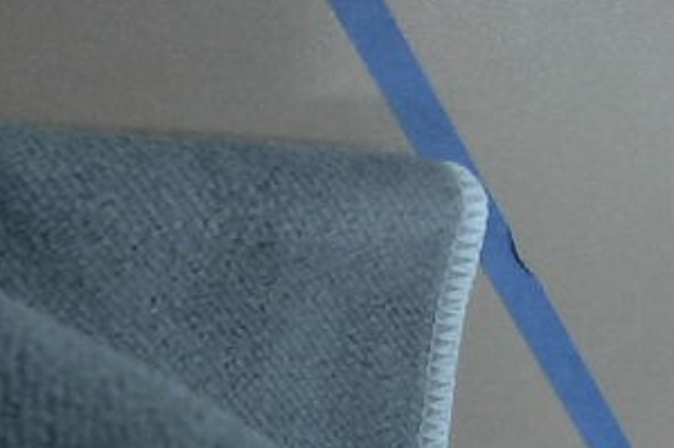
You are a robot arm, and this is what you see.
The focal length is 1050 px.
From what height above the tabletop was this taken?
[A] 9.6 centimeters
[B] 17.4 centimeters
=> B
